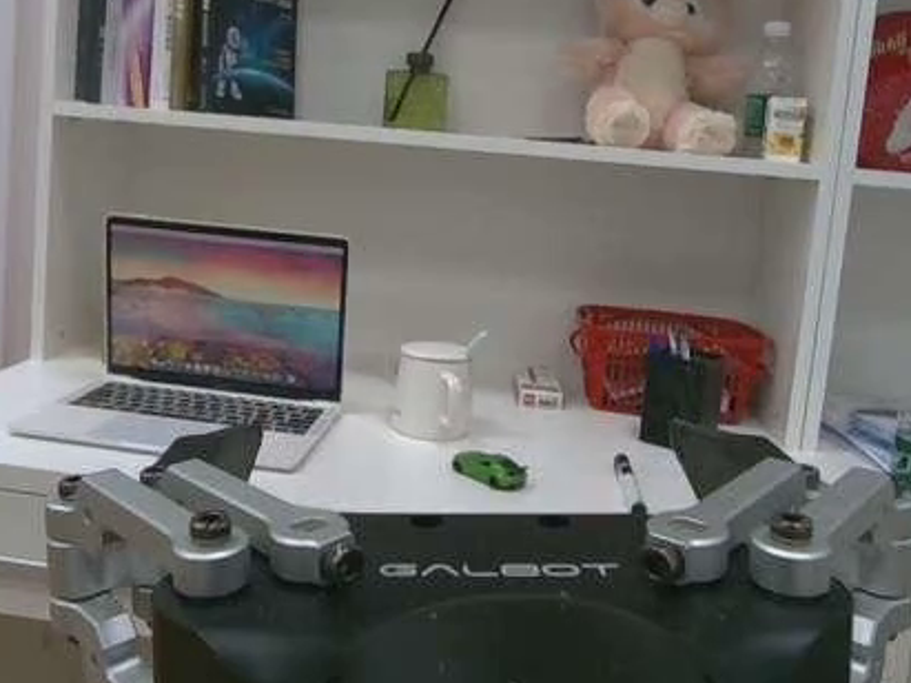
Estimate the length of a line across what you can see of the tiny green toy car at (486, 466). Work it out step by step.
Actual size ≈ 7.4 cm
Edge pixels: (459, 454), (524, 484)
Size in pixels = √((524 - 459)² + (484 - 454)²) = 72 px
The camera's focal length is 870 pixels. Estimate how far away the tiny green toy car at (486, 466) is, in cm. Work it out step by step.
Depth = focal length · actual size / size in pixels = 870 · 7.4 / 72 = 89.4 cm
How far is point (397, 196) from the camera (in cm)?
131.3
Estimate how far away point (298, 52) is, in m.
1.304
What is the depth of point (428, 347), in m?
1.010
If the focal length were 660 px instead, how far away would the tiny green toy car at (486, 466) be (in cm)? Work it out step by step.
Depth = focal length · actual size / size in pixels = 660 · 7.4 / 72 = 67.8 cm
